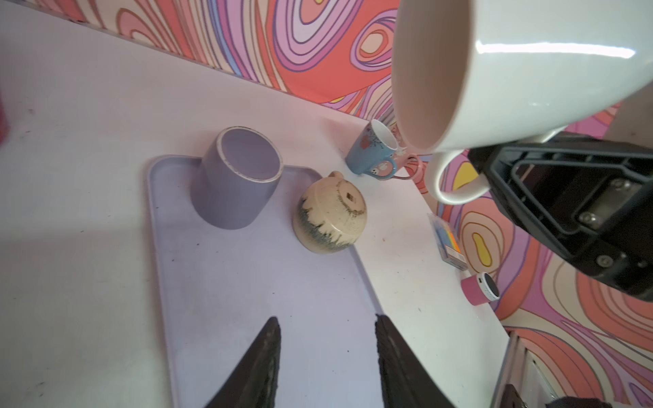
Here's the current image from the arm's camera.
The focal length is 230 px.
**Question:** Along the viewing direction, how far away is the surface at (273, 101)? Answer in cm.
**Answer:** The depth of the surface at (273, 101) is 50 cm.

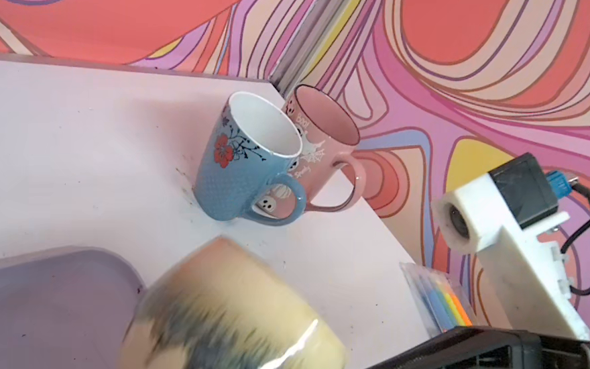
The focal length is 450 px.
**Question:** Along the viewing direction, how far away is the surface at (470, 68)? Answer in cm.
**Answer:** The depth of the surface at (470, 68) is 66 cm.

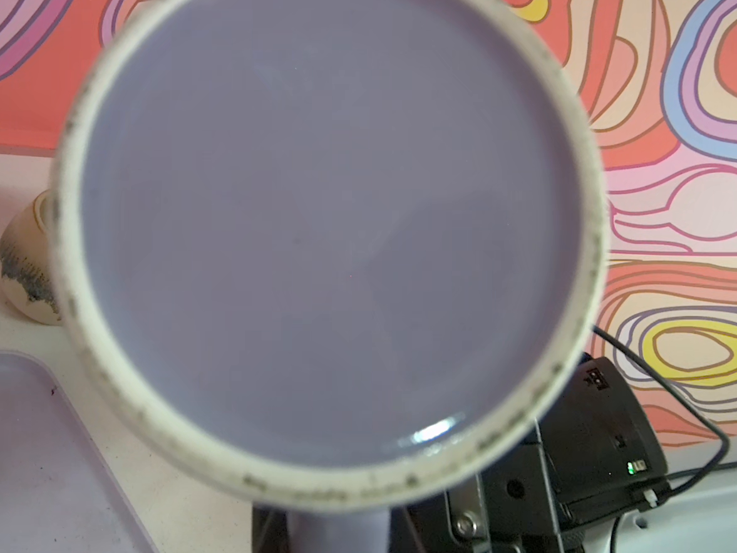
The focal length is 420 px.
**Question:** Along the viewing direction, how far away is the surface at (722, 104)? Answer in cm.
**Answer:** The depth of the surface at (722, 104) is 54 cm.

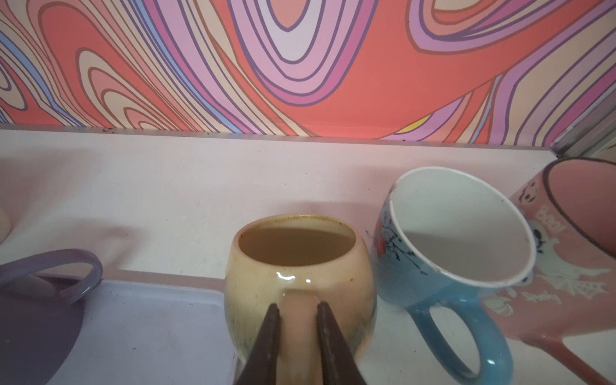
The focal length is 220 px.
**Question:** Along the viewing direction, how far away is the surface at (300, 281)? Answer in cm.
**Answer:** The depth of the surface at (300, 281) is 10 cm.

